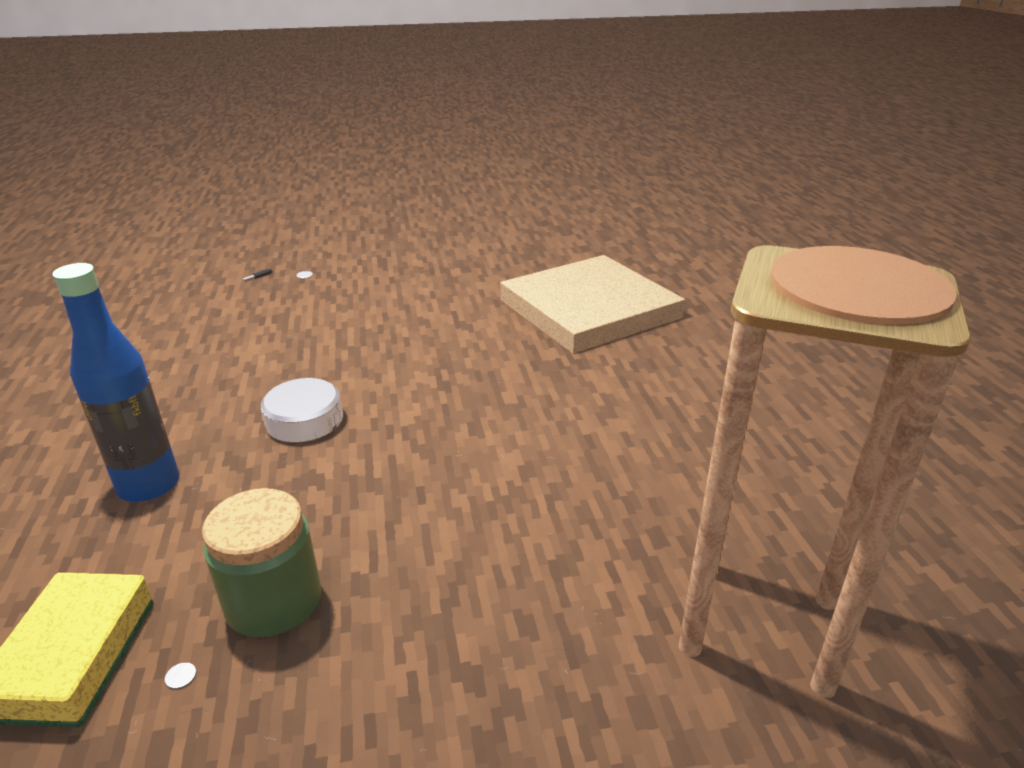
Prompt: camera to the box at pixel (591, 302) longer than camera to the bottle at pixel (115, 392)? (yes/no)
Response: Yes

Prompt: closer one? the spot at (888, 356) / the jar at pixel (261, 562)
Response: The jar at pixel (261, 562)

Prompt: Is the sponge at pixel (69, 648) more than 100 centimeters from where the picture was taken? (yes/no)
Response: No

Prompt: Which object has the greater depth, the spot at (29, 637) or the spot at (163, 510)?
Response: The spot at (163, 510)

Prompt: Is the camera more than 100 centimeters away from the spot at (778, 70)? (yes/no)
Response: Yes

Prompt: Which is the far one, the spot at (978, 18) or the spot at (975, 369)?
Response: The spot at (978, 18)

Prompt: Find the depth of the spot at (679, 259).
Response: 121 centimeters

